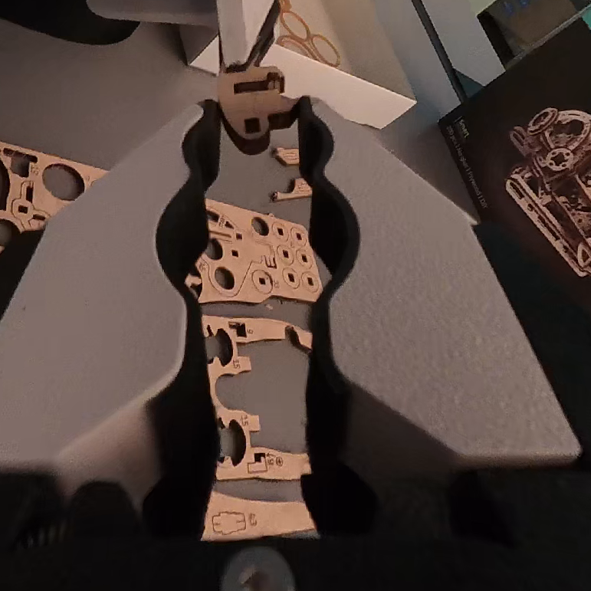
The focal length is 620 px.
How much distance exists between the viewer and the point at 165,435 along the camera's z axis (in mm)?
76

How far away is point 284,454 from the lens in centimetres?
24.2

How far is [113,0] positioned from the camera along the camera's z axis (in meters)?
0.178

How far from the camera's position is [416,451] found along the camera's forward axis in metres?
0.072

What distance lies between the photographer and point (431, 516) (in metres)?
0.065

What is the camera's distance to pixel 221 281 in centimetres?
26.0

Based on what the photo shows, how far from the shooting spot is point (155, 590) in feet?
0.184
